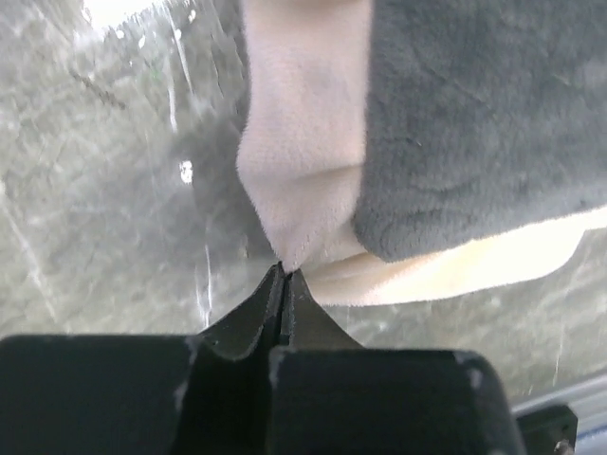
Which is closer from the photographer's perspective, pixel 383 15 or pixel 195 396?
pixel 195 396

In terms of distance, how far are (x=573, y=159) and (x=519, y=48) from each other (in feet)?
0.155

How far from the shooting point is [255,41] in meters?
0.119

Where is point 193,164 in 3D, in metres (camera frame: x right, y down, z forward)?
(-0.040, -0.025, 0.139)

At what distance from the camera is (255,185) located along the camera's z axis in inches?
5.44

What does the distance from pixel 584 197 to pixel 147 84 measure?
168 millimetres

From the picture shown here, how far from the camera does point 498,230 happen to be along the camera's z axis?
0.147 meters

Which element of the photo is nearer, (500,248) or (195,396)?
(195,396)

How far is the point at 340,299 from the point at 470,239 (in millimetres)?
58

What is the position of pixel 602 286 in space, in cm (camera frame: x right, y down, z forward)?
(17.1, 3.2, 20.9)

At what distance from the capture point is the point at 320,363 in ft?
0.105

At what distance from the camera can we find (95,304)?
164mm

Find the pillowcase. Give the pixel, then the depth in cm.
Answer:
(474, 123), 13.2 cm

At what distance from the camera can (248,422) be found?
0.201 ft

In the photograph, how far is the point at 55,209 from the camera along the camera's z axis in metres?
0.139

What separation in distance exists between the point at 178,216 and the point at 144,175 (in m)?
0.020

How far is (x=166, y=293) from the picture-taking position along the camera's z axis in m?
0.166

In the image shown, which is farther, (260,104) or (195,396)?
(260,104)
